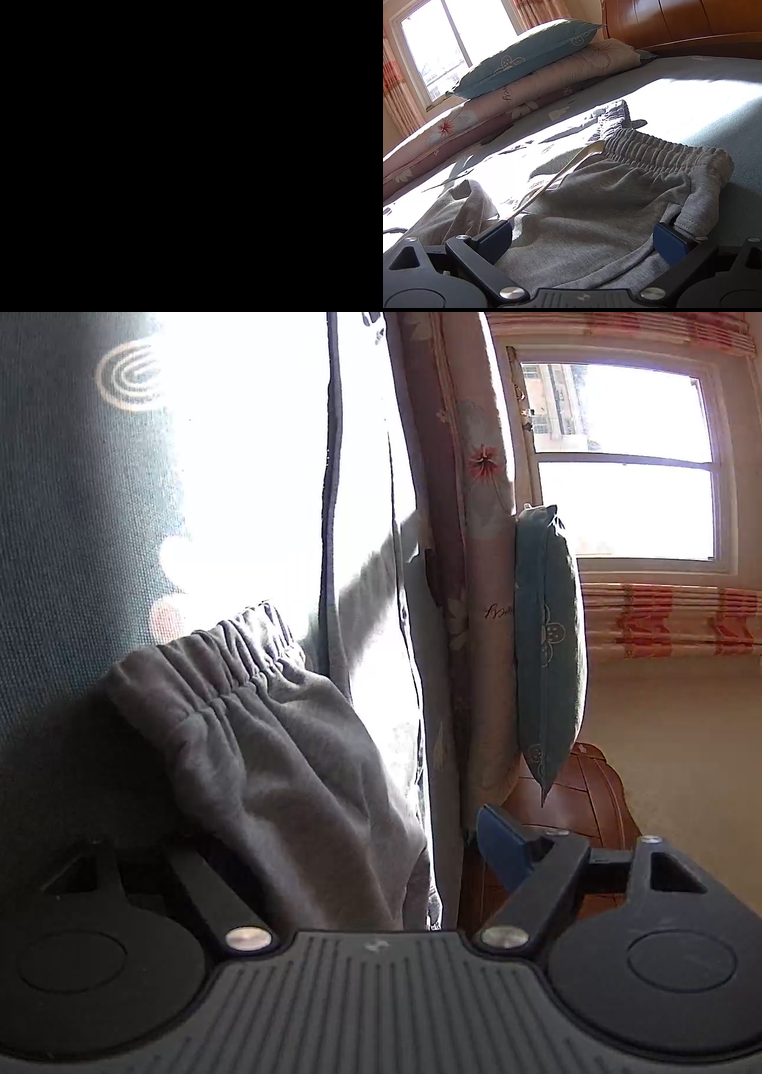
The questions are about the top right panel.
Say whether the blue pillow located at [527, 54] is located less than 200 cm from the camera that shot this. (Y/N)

Y

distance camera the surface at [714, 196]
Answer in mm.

approximately 132 mm

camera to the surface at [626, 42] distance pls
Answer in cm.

approximately 124.6 cm

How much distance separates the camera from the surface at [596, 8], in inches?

approximately 73.9 in

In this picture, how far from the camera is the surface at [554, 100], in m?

approximately 0.994 m

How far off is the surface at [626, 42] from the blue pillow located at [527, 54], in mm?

approximately 634 mm

